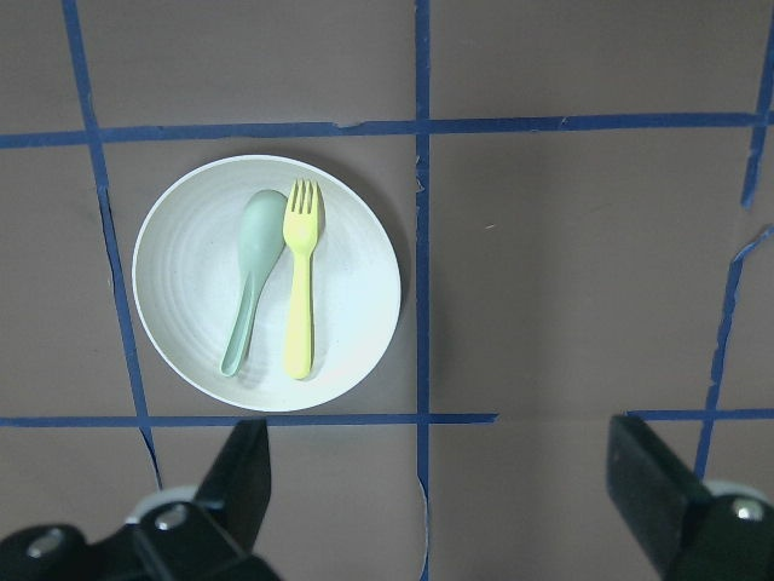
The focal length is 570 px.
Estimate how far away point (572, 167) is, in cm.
41.1
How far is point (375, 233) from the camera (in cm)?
41.7
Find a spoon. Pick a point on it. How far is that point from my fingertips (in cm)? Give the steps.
Where the fingertips would meet: at (437, 426), depth ≈ 15.9 cm
Spoon: at (261, 242), depth ≈ 41.4 cm
Ahead = object depth - fingertip depth = 41.4 - 15.9 = 25.5 cm
Right of the fingertips ≈ -11.0 cm
Down from the fingertips ≈ -7.3 cm
Total distance = √(ahead² + right² + down²) = √(25.5² + (-11.0)² + (-7.3)²) = 28.7 cm
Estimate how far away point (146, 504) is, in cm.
50.4
